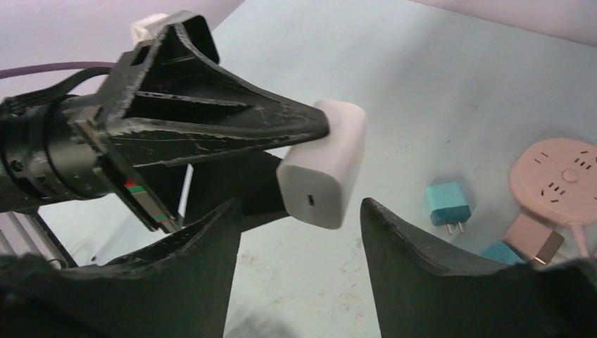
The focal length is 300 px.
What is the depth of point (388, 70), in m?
0.498
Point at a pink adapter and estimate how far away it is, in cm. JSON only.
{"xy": [554, 169], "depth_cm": 34.4}
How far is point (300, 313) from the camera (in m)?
0.357
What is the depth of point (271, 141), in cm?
12.1
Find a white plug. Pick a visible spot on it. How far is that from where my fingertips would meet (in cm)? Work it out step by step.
Where the fingertips would meet: at (299, 206), depth ≈ 14.9 cm
White plug: at (319, 165), depth ≈ 11.7 cm
Ahead = object depth - fingertip depth = 11.7 - 14.9 = -3.2 cm
Right of the fingertips ≈ 0.8 cm
Down from the fingertips ≈ -1.9 cm
Straight-line distance = √(ahead² + right² + down²) = √((-3.2)² + 0.8² + (-1.9)²) = 3.8 cm
